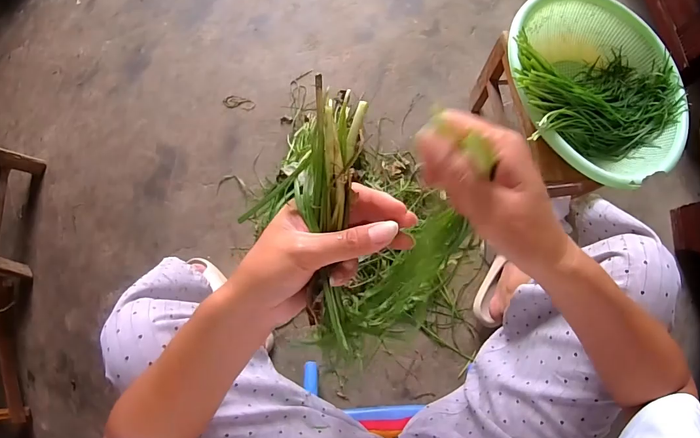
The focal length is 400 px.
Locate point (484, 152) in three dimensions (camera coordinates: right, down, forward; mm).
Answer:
(77, -38, 220)

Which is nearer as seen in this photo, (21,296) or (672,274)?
(672,274)

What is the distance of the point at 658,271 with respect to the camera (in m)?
0.309

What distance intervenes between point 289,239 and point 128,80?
3.032 feet

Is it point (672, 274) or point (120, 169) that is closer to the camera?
point (672, 274)

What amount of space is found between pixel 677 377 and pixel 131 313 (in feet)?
1.724

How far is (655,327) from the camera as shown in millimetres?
242

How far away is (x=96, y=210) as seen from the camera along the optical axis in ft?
2.828

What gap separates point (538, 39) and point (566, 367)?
50.1 centimetres

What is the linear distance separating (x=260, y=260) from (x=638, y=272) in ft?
1.132

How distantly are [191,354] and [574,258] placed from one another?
0.278 meters

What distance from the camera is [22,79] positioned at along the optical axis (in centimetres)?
92.2

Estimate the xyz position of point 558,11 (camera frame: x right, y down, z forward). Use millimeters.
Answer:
(342, -332, 530)

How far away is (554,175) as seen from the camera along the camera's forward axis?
556 mm

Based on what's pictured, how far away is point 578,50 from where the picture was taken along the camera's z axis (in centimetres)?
59.5

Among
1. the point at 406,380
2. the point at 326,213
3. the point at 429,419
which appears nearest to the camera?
the point at 326,213

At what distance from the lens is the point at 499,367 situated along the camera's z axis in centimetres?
47.1

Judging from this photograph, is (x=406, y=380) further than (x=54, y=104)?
No

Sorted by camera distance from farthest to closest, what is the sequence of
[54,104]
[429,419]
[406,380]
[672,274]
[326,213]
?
[54,104] > [406,380] > [429,419] > [672,274] > [326,213]

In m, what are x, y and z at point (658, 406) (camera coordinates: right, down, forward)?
(0.261, 0.163, 0.240)

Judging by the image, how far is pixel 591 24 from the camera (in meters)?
0.548

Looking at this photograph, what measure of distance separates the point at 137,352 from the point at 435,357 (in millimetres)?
629

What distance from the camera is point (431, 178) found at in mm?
226
